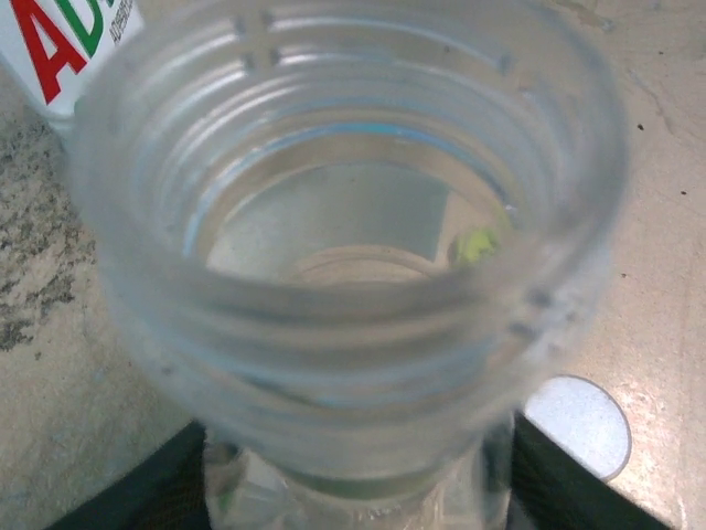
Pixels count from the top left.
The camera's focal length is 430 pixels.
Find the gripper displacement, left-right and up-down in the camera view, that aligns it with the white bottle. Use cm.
11.7 left; 7.5 up
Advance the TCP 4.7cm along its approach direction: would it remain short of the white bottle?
Yes
